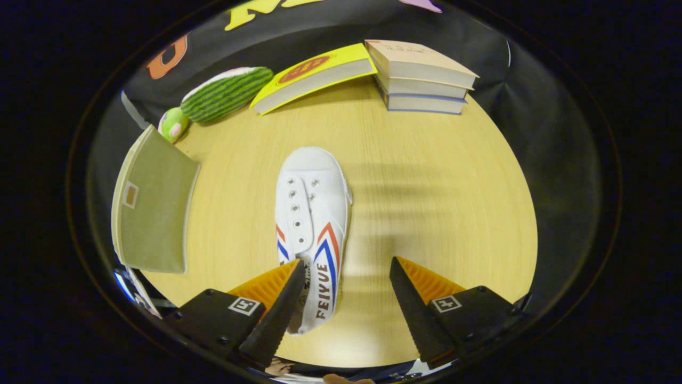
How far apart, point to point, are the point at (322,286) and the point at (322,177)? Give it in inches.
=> 5.1 inches.
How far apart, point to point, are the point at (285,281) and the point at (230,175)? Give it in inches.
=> 9.6 inches.
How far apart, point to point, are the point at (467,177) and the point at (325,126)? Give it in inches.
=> 9.9 inches.
